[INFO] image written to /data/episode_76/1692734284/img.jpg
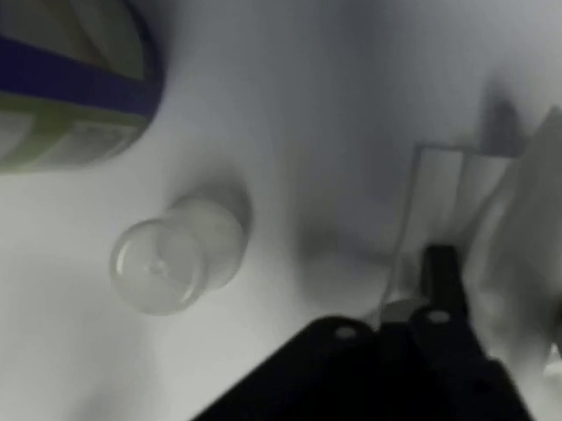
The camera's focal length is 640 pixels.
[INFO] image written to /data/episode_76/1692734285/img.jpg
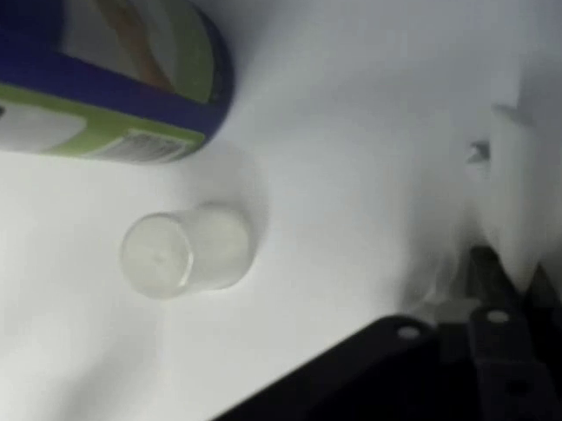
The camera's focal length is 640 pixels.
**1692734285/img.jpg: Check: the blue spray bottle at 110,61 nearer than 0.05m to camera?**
Nope.

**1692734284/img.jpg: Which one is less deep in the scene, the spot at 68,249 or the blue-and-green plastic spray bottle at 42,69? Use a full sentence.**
For the spot at 68,249 versus the blue-and-green plastic spray bottle at 42,69, closer to the camera is the blue-and-green plastic spray bottle at 42,69.

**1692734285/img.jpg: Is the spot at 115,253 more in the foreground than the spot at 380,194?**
Nope.

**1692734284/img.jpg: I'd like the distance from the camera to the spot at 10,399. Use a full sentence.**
The spot at 10,399 is at a depth of 0.191m.

